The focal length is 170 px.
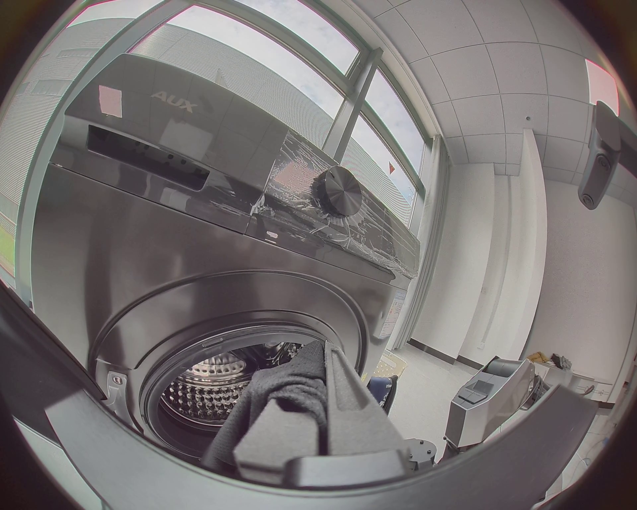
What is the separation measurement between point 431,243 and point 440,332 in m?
1.15

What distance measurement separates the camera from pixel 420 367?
1.44 metres

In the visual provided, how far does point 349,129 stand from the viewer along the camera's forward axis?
3.237ft

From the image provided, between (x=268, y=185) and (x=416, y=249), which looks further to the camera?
(x=416, y=249)

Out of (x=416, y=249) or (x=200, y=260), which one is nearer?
(x=200, y=260)

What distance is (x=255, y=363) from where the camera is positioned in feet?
1.66

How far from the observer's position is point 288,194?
0.15 m

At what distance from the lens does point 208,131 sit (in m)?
0.10

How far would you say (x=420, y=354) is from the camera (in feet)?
5.84

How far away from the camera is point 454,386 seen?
43.38 inches

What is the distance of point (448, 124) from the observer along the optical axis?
154.6 centimetres

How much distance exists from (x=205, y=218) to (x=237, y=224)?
0.03m

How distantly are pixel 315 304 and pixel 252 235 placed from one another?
0.12 m

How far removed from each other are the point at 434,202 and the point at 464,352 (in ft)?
6.47

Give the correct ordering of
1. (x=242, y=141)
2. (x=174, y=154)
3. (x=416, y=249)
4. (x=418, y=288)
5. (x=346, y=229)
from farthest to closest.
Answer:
(x=418, y=288)
(x=416, y=249)
(x=346, y=229)
(x=242, y=141)
(x=174, y=154)

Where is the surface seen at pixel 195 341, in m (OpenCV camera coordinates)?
(-0.121, 0.085, 0.136)

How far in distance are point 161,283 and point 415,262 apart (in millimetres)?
424

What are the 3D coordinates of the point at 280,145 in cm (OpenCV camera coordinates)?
(-3.6, -10.3, 14.5)

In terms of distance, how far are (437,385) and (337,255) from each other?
1.82m

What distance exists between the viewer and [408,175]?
5.432ft

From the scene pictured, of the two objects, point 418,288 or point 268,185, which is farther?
point 418,288

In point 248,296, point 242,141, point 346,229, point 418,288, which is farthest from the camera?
point 418,288

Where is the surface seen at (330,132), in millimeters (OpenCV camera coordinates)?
(84, -861, 1059)
